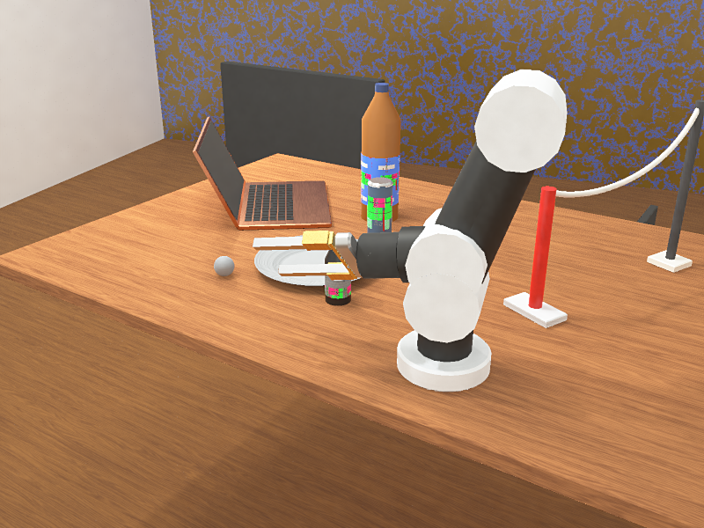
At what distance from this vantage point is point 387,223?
156.9cm

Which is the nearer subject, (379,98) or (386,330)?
(386,330)

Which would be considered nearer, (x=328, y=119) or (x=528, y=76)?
(x=528, y=76)

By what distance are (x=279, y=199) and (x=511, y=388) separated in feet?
2.970

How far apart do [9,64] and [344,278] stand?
3.559 meters

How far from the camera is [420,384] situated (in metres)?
1.073

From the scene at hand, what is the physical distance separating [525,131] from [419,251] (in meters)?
0.216

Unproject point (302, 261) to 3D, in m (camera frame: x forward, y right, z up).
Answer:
(1.482, -0.101, 0.004)

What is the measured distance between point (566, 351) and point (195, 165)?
396.9 cm

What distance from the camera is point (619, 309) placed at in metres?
1.305

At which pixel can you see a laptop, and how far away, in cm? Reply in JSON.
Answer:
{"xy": [260, 196], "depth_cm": 182.2}

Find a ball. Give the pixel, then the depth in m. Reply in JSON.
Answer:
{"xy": [223, 266], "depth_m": 1.404}

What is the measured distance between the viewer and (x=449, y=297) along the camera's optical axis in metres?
1.013

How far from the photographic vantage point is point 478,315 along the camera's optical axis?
101.2cm

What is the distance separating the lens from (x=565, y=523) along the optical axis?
1897 millimetres

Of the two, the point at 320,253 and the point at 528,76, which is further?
the point at 320,253

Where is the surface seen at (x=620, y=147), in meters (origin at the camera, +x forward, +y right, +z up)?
(4.365, 1.610, 0.698)

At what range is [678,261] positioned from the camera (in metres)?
1.458

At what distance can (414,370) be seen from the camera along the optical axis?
1073mm
